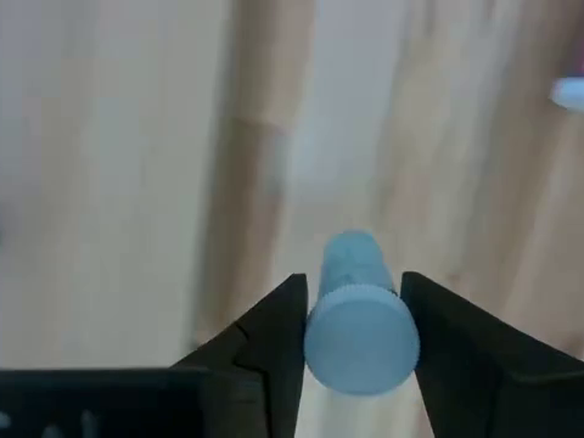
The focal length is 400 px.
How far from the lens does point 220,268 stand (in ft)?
0.724

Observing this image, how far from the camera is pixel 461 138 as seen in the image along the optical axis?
191mm

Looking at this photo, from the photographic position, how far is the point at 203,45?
6.20 inches

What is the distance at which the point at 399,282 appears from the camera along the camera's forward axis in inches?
8.13

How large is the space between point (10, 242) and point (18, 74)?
0.073 metres

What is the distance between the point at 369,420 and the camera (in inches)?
8.75

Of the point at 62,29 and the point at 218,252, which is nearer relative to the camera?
the point at 62,29

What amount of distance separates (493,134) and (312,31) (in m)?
0.103

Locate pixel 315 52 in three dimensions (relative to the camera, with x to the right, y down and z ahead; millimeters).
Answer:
(12, -82, 195)

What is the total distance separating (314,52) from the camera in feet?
0.641

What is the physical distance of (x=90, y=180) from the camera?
0.174m

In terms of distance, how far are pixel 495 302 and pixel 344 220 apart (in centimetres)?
9.1

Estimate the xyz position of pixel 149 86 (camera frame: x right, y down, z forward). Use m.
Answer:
(-0.058, -0.053, 0.163)

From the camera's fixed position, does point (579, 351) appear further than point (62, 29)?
Yes

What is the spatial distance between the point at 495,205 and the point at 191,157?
0.148m

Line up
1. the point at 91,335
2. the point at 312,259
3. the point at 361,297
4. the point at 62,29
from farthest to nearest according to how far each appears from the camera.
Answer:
the point at 312,259, the point at 91,335, the point at 62,29, the point at 361,297

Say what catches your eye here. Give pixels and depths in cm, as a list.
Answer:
- pale blue bottle [357,321]: 8.1 cm

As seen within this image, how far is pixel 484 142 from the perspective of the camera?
19.0 cm
